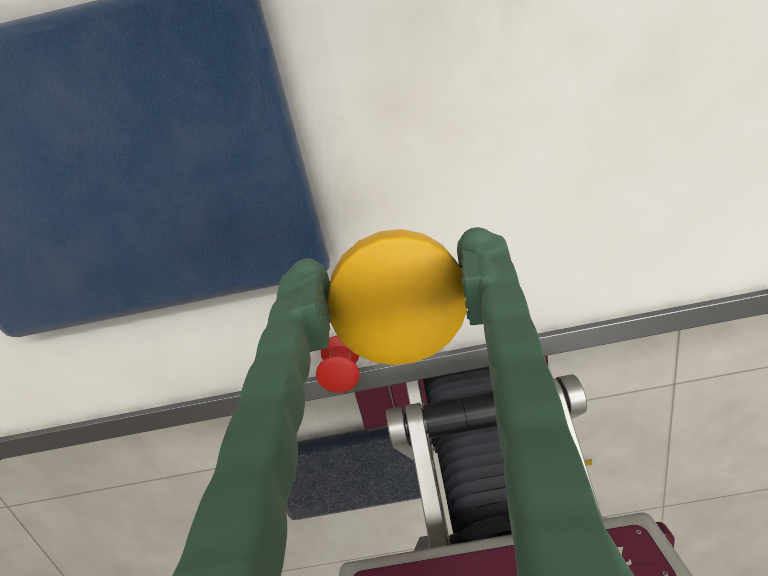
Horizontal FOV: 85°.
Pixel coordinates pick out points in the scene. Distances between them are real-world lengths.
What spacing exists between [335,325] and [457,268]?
52 mm

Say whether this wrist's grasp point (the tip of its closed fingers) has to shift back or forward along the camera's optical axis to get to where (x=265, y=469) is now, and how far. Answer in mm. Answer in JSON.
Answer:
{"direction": "back", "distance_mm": 93}

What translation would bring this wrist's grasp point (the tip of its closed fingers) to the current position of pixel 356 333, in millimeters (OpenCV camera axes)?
(-15, 24, -9)

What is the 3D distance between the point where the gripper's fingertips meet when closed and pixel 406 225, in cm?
22.3

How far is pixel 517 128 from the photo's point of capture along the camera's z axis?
0.359 metres

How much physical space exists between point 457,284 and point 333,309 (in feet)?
0.160

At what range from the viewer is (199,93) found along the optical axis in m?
0.315

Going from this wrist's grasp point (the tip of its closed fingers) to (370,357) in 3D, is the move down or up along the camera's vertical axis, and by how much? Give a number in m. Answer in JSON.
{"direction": "down", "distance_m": 0.034}

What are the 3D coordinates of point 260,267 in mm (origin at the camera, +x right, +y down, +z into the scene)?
(-109, -18, 372)

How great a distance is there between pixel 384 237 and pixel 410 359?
2.08 inches

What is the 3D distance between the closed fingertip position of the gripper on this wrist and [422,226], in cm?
22.6

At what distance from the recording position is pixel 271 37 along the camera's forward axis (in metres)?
0.326

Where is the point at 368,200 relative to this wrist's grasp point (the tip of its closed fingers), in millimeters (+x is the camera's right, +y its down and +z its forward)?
(-18, -73, 206)

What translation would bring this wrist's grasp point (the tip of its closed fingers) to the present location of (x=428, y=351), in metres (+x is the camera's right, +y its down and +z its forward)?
(0.014, 0.032, -0.001)

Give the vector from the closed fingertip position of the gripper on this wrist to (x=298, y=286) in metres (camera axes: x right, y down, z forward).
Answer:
(-0.036, 0.005, -0.016)

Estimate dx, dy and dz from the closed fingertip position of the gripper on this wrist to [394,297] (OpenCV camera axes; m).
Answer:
(0.000, 0.010, -0.014)

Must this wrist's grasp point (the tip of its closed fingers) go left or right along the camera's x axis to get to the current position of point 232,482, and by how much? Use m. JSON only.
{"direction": "left", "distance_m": 0.032}

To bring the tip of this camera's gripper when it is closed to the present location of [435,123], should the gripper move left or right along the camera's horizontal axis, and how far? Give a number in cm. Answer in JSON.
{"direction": "right", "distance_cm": 4.0}

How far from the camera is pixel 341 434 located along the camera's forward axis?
1.417 metres

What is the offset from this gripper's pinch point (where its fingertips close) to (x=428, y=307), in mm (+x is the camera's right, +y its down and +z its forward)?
(13, 13, -11)
